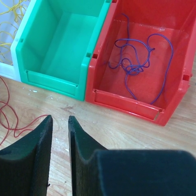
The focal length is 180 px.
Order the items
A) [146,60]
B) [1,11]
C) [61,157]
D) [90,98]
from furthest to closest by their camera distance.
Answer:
1. [1,11]
2. [146,60]
3. [61,157]
4. [90,98]

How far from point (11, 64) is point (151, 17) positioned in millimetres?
274

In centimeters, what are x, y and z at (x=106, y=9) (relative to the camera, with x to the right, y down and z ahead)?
(1.1, -12.7, 25.7)

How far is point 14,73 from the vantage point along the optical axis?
0.290 m

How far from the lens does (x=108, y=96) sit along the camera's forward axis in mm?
263

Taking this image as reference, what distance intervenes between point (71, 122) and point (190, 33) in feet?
0.675

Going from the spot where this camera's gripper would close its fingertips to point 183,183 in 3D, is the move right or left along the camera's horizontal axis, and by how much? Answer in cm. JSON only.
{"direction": "right", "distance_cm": 4.6}

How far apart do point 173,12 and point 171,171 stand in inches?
11.99

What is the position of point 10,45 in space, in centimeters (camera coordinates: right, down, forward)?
(-18.6, -11.3, 34.8)

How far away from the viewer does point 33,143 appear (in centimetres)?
8.1

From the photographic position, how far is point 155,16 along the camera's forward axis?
0.303 meters

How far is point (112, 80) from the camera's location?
1.020ft

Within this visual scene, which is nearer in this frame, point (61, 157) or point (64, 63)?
point (61, 157)

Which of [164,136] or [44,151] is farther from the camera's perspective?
[164,136]

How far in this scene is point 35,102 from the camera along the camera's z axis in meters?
0.319

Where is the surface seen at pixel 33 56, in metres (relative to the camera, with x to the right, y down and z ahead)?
(-0.113, -0.073, 0.295)

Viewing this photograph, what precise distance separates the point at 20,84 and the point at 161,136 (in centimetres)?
26.6

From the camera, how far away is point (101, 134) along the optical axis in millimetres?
296

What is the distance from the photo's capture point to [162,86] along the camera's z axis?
0.977 feet

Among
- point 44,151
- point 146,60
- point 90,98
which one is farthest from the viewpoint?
point 146,60

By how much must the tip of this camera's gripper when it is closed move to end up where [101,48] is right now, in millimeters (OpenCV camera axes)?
(35, -86, 97)

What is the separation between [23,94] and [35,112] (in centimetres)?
4.5

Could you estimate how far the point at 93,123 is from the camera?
30.1 centimetres

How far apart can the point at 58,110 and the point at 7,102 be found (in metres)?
0.110

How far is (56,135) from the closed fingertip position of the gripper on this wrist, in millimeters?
167

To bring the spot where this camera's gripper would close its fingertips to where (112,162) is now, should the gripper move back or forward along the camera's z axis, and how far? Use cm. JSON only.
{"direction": "back", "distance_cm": 11.3}

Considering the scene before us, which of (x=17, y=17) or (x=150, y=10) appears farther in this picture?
(x=17, y=17)
